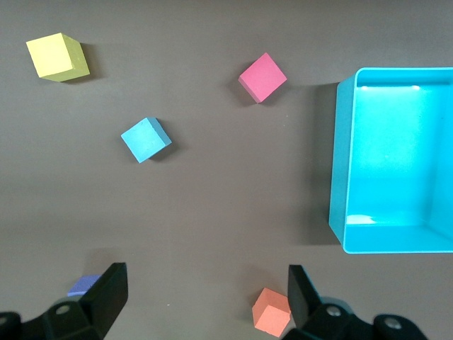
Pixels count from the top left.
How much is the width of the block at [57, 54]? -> 8.2 cm
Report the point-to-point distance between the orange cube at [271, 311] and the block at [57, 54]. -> 62.7 cm
